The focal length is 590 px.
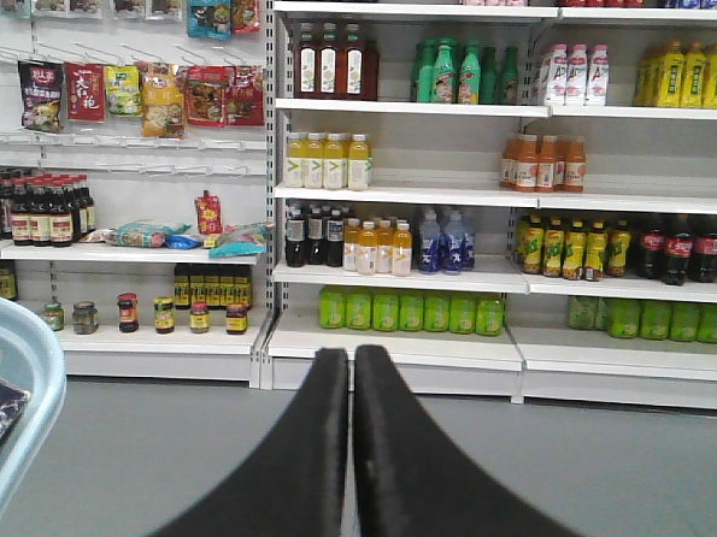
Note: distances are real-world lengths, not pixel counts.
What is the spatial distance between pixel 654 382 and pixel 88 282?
2.07m

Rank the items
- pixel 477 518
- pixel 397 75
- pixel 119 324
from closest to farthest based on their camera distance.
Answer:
pixel 477 518, pixel 397 75, pixel 119 324

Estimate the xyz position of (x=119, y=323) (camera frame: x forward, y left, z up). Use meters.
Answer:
(2.177, 0.869, -0.199)

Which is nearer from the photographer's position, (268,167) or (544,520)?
(544,520)

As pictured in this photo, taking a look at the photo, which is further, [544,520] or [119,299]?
[119,299]

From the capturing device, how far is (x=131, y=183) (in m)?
2.30

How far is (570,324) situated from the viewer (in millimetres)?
2193

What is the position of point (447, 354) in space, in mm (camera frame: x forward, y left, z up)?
(1965, -289, -280)

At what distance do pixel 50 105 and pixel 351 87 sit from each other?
1.21m

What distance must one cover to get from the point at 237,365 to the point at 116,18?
4.397 feet

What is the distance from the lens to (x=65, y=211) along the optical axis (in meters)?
2.08

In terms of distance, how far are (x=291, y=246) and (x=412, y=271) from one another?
420 millimetres

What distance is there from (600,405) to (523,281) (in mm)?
482

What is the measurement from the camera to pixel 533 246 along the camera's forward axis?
1934 mm

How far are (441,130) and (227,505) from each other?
209.5cm

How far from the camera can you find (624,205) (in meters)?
1.75

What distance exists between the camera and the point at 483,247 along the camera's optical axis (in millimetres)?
2188

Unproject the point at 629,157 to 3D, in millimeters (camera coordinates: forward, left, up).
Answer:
(2071, -931, 385)

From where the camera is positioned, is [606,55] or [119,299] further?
[119,299]

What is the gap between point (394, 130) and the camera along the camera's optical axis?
2.09m

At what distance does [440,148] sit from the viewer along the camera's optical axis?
2098 mm

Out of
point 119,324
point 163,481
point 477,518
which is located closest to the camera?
point 477,518

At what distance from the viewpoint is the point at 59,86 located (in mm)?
2191
